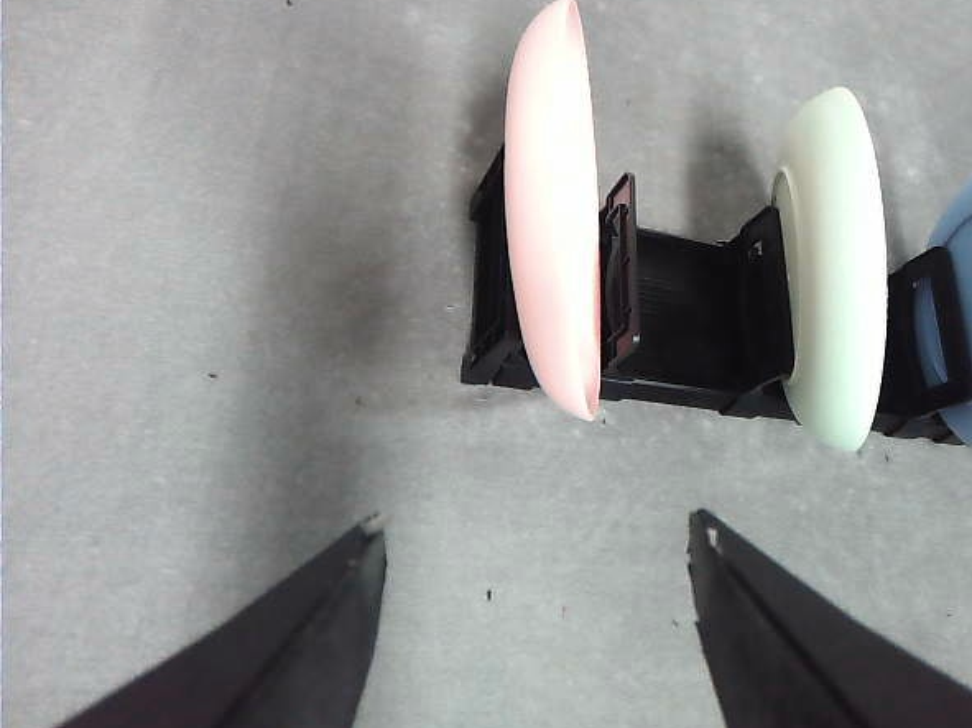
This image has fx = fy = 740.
fingertip move to the pink plate @ x=555, y=209 ... right 0.5cm, up 2.5cm, forward 18.0cm
the rack @ x=675, y=314 horizontal side vs hand ... right
jaw tips to the rack @ x=675, y=314 forward along the gripper's pointing direction ... 35.6cm
